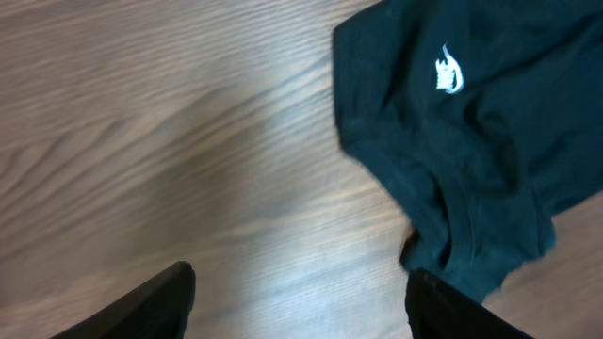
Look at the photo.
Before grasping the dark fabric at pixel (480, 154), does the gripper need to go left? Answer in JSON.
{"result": false}
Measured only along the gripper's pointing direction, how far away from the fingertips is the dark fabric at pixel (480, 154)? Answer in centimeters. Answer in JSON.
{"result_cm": 17.8}
